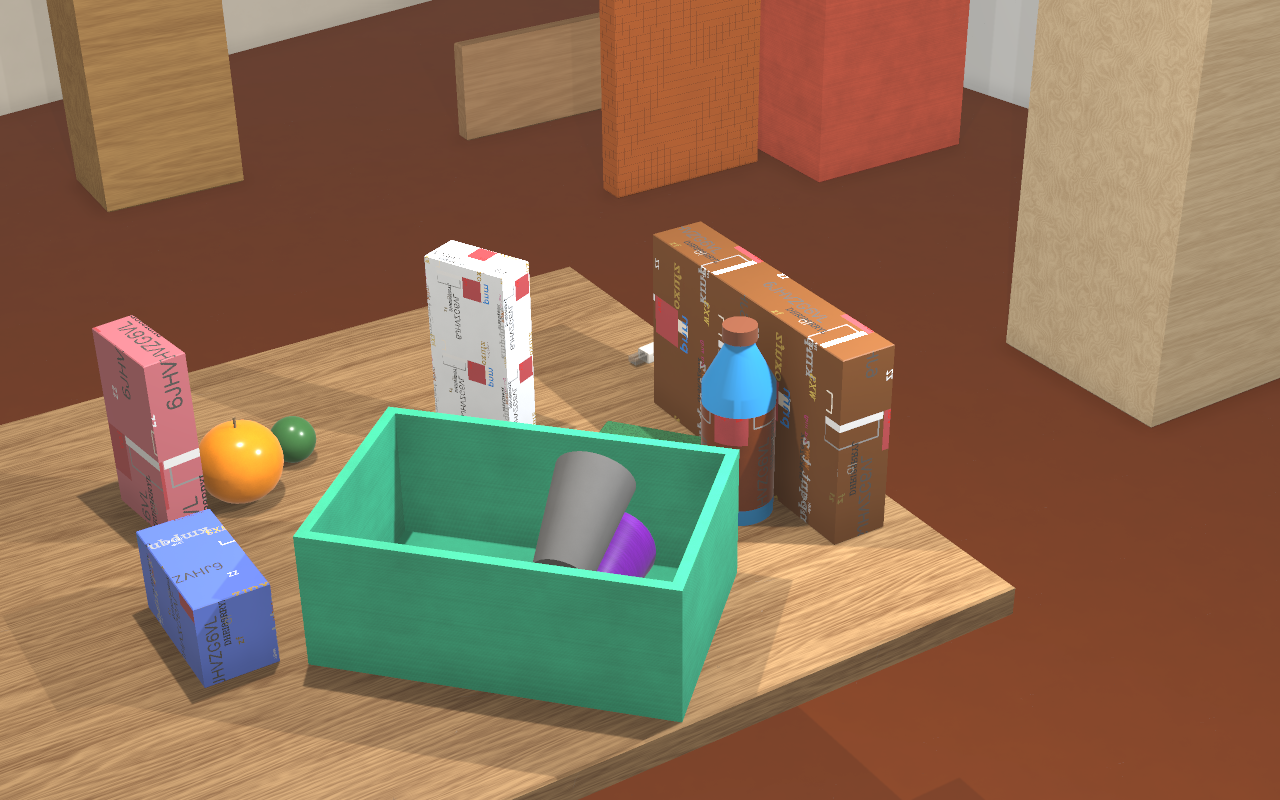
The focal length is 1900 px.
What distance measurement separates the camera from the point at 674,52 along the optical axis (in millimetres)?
3935

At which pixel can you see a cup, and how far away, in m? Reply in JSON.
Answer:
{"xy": [583, 510], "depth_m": 1.452}

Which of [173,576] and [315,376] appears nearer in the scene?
[173,576]

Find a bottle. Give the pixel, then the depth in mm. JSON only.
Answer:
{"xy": [743, 415], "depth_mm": 1595}

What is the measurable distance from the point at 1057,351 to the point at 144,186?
75.93 inches

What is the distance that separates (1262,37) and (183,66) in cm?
215.9

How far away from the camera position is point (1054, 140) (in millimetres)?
3182

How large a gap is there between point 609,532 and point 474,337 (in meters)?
0.313

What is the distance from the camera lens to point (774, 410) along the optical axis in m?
1.616

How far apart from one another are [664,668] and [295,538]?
0.962ft

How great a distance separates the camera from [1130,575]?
9.223 feet

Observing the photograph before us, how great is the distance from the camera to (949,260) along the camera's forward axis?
3.744m

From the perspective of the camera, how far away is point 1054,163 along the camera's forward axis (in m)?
3.198

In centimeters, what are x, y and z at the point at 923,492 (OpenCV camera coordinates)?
(44.9, 14.6, 301.4)

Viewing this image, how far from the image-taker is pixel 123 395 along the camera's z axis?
5.268 feet

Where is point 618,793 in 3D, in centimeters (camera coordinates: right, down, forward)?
(-2.7, 49.8, 241.0)

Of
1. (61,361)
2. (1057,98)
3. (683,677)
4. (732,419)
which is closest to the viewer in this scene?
(683,677)

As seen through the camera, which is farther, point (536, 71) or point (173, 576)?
point (536, 71)

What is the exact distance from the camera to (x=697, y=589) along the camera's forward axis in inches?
55.90
